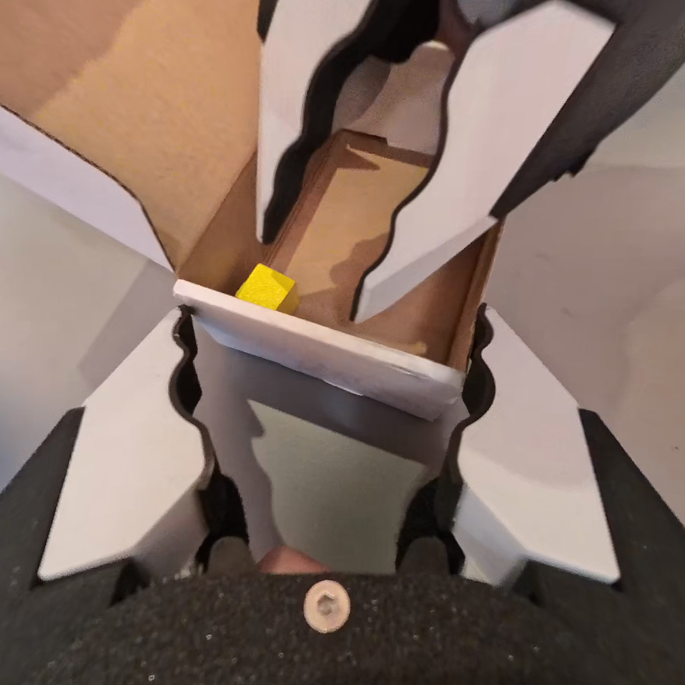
Prompt: If I'm looking through this camera, how far away is the pale counter @ (614, 331)? Roughly is fine.
Response: The estimated depth of the pale counter @ (614, 331) from the camera is 178mm.

Prompt: What's the camera's distance to the surface at (175, 408)? Roughly is fine.
Response: The image puts the surface at (175, 408) at a depth of 85mm.

Prompt: What's the depth to the surface at (575, 257)? Roughly is fine.
Response: The z-distance from the camera to the surface at (575, 257) is 194mm.

Prompt: In this image, which is closer: the surface at (6, 337) or the surface at (502, 106)?
Response: The surface at (6, 337) and the surface at (502, 106) differ in depth, and the closer of them is the surface at (502, 106).

Prompt: Which object has the greater depth, the surface at (194, 425) or the surface at (373, 513)?
Response: Comparing the surface at (194, 425) with the surface at (373, 513), the object at greater depth is the surface at (373, 513).

Prompt: what depth is the surface at (50, 79) at
Roughly is fine.
Response: From where the picture was taken, the surface at (50, 79) is about 119mm away.

